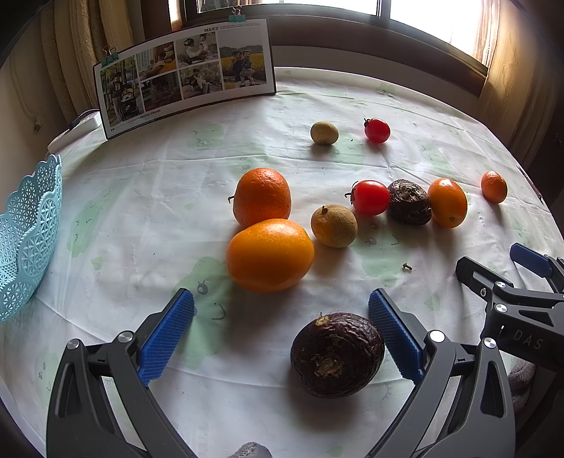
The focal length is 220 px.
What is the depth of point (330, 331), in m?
0.079
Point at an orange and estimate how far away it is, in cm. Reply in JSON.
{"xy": [271, 255], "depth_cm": 9.4}
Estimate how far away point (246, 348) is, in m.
0.097
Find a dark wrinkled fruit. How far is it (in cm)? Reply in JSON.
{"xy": [410, 204], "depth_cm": 13.2}
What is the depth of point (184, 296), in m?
0.100
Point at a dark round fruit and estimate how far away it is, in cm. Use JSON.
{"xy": [337, 353], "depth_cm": 7.3}
